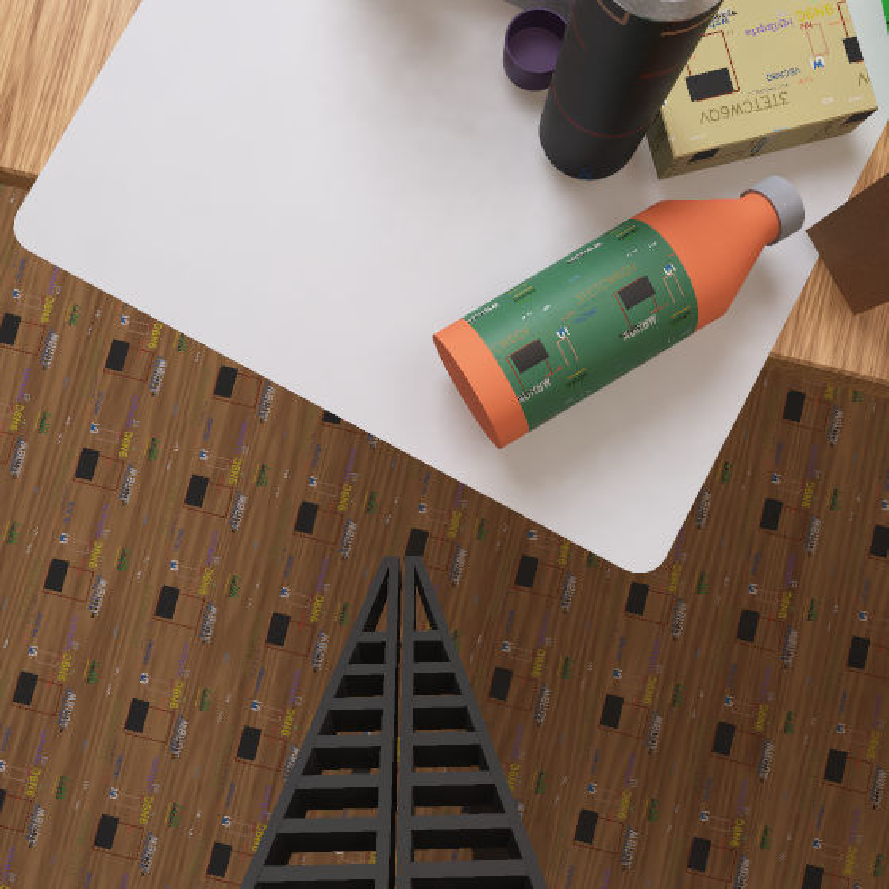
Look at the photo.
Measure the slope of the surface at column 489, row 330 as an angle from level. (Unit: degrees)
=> 30 deg
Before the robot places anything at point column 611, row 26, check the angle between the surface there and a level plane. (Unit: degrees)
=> 90 deg
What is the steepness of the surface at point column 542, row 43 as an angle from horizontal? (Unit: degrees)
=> 0 deg
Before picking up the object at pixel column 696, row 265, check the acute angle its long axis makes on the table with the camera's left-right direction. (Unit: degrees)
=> 31 deg
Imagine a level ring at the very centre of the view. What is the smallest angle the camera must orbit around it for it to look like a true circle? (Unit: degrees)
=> 4 deg
